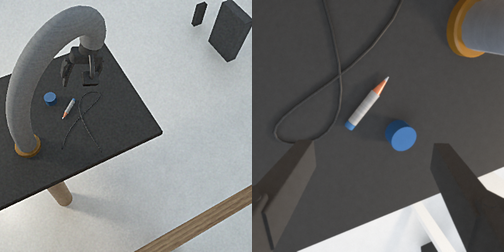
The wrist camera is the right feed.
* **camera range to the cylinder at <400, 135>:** 0.320 m
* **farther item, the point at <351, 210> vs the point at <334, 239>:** the point at <334, 239>
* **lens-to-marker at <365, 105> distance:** 0.292 m
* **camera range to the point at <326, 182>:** 0.347 m
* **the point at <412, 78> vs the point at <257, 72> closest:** the point at <257, 72>
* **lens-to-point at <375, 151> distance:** 0.354 m
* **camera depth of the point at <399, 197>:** 0.432 m
